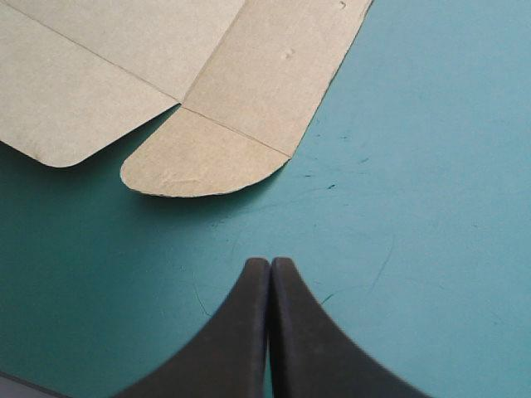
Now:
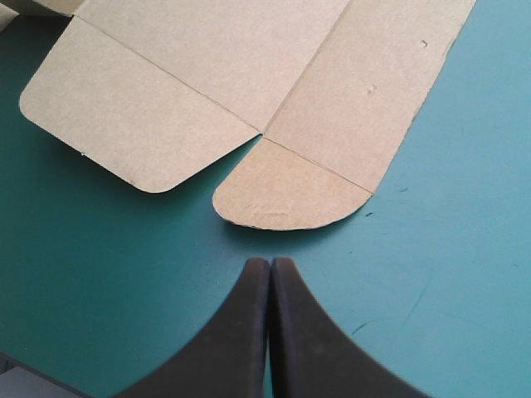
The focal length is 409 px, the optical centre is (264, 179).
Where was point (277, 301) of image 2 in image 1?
on the gripper
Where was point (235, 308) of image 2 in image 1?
on the gripper
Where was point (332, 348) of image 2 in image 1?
on the gripper
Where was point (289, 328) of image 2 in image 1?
on the gripper
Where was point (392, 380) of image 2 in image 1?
on the gripper
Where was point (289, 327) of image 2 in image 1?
on the gripper
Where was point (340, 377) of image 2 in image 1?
on the gripper
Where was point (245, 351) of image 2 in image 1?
on the gripper
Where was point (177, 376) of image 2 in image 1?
on the gripper
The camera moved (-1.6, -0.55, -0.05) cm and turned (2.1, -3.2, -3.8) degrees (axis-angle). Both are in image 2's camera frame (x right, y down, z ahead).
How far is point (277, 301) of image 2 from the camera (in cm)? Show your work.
Same point in image 1: it moves with the camera, so can't triangulate
Depth ≈ 9.7 cm
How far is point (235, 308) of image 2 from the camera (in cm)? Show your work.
Same point in image 1: it moves with the camera, so can't triangulate
Depth ≈ 9.0 cm
